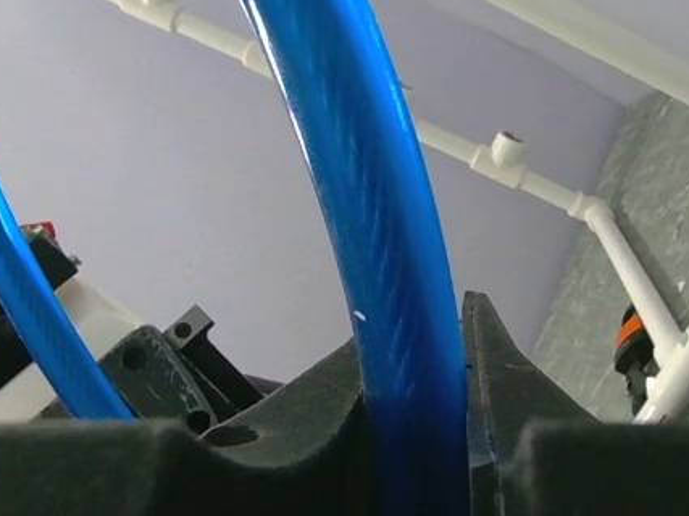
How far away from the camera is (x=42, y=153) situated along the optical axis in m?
0.937

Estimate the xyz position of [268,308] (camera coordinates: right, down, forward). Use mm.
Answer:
(-93, 64, 935)

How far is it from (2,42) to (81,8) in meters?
0.103

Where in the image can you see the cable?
(370,157)

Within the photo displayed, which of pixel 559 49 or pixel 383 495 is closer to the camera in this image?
pixel 383 495

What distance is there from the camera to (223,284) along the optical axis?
934 millimetres

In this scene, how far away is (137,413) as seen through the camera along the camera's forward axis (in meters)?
0.253

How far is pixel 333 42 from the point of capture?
0.077m

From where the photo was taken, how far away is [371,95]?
77 mm

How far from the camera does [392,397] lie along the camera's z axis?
0.085 metres

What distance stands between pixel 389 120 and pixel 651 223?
0.716 m

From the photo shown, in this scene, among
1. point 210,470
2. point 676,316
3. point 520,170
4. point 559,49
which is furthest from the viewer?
point 559,49

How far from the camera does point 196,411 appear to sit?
0.822 feet

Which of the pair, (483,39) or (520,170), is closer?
(520,170)

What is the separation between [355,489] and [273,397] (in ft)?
0.056

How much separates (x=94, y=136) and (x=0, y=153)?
0.362 feet

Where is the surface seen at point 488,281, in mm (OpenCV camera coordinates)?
(197, 32, 942)

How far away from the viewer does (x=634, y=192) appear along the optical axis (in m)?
0.788
